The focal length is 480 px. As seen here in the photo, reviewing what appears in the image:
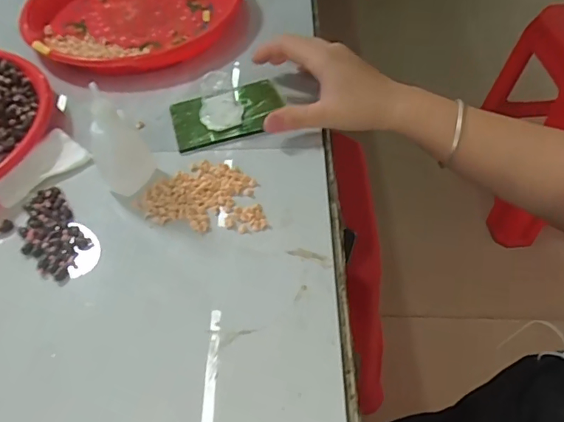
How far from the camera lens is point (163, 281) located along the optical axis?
33.5 cm

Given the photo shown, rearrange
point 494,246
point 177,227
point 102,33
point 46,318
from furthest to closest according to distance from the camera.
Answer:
point 494,246
point 102,33
point 177,227
point 46,318

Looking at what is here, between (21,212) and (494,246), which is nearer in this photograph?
(21,212)

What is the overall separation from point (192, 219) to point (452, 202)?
872mm

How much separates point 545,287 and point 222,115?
106.2cm

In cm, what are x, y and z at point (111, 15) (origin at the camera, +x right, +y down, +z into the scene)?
(-19.2, -22.0, 53.9)

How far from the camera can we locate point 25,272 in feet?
1.117

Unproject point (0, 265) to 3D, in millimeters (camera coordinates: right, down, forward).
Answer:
(-203, 40, 346)

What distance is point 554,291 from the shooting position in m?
1.178

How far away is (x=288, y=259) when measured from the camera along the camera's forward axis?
344mm

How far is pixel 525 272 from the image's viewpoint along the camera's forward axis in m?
1.190

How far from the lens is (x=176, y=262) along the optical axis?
13.58 inches

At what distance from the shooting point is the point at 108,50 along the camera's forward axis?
480 mm

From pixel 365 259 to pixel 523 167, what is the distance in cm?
32.2

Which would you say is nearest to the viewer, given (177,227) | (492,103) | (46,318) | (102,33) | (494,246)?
(46,318)

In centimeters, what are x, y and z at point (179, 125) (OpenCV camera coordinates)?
(-9.2, -7.6, 42.7)

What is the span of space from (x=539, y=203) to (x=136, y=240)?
1.078ft

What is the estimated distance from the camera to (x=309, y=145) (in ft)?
1.360

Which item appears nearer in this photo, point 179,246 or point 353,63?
point 179,246

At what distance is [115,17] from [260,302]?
1.283 ft

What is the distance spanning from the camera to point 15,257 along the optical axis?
34.9 centimetres

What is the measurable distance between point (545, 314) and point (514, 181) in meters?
0.964

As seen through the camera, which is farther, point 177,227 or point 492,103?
point 492,103
